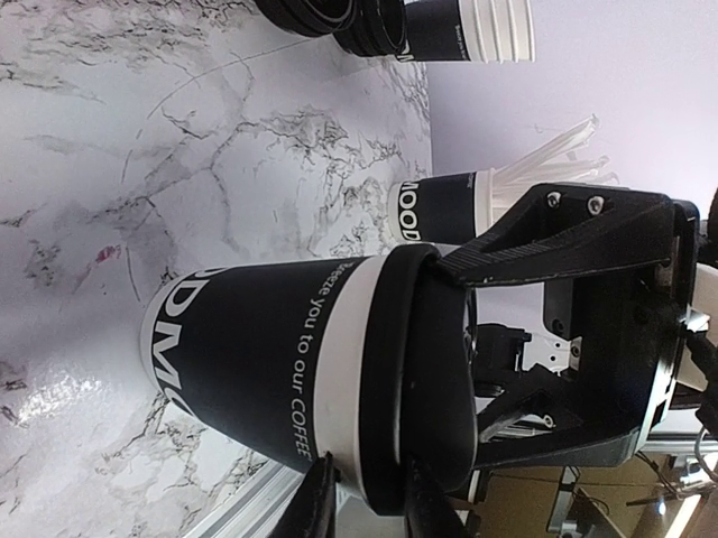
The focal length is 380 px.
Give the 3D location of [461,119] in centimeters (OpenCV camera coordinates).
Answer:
(16.5, -27.2, 60.3)

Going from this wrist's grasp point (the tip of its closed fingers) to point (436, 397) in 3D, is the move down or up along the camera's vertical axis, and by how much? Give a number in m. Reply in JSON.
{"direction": "up", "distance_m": 0.024}

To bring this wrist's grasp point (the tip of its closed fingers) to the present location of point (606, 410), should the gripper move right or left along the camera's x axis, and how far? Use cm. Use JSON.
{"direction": "right", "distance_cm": 10.1}

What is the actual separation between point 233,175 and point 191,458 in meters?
0.146

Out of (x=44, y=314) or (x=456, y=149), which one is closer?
(x=44, y=314)

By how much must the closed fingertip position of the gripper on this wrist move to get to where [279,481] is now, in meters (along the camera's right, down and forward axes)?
(-0.061, 0.089, 0.140)

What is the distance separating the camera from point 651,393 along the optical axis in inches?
4.46

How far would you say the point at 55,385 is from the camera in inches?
3.91

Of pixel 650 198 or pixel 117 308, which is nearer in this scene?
pixel 650 198

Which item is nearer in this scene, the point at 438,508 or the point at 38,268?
the point at 438,508

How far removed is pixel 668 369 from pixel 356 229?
25.8cm

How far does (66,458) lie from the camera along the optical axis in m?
0.099

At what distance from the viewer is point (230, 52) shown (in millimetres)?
169

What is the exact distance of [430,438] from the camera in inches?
3.36

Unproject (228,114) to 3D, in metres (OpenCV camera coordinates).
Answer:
(-0.071, -0.084, 0.175)

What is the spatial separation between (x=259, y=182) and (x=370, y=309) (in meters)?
0.143

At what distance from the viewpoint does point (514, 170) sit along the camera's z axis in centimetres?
33.3

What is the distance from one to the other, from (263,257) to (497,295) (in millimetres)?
532

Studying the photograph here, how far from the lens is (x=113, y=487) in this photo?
0.382 ft

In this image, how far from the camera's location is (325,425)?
0.286ft

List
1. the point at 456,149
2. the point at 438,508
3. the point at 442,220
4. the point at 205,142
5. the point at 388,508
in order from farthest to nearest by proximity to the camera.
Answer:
1. the point at 456,149
2. the point at 442,220
3. the point at 205,142
4. the point at 388,508
5. the point at 438,508

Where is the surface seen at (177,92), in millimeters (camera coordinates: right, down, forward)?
(-85, -84, 143)

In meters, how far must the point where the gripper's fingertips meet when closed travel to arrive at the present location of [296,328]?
0.044

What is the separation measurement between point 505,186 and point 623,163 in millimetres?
361

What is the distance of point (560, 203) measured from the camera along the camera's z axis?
0.129 meters

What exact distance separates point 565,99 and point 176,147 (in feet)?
2.029

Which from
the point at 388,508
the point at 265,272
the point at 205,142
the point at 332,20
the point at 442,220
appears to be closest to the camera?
the point at 388,508
